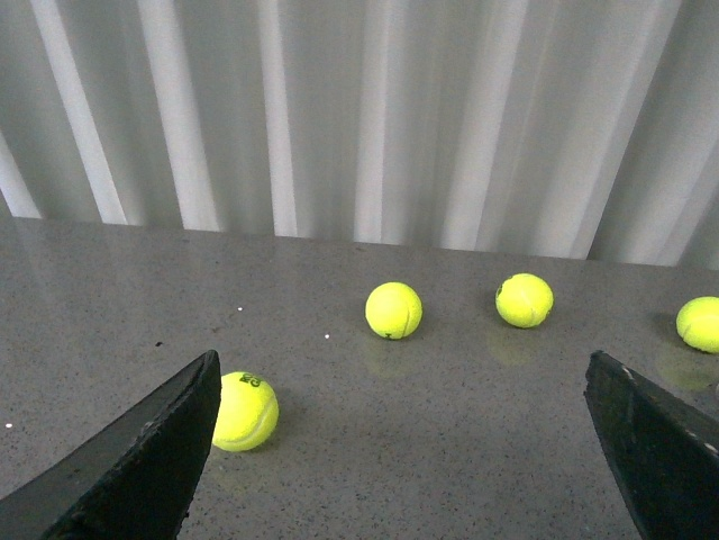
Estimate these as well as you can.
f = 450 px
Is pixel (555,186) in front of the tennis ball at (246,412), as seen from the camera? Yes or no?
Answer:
No.
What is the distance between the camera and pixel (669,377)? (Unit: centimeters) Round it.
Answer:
51
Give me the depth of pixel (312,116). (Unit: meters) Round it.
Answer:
0.65
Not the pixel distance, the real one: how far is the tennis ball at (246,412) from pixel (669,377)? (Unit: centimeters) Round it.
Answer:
47
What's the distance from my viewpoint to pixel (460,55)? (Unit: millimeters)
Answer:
603
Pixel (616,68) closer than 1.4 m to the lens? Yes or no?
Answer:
Yes.
